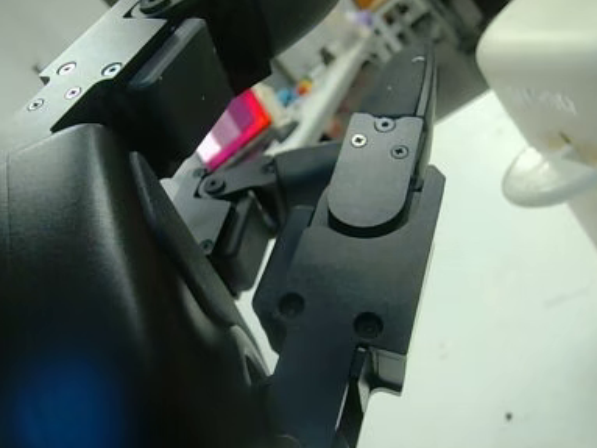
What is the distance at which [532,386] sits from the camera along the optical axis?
265 mm

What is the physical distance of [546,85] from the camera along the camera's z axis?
14.0 centimetres

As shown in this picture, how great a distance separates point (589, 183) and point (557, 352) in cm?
16.0

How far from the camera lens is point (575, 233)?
0.329m

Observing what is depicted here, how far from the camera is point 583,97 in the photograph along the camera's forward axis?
0.128m

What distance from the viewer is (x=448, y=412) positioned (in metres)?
0.287

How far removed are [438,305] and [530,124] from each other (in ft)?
0.741

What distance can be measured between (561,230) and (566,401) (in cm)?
13.9

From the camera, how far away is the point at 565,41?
5.02 inches

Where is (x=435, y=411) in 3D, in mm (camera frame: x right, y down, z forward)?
(87, 120, 294)

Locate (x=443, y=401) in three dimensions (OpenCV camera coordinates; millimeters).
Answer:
(93, 114, 296)

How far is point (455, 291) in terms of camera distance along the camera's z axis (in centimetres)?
36.6

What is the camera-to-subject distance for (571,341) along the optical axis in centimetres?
27.0

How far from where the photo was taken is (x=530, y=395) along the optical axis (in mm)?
260

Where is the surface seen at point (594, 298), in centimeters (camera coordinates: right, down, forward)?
(17.5, 4.5, 28.0)
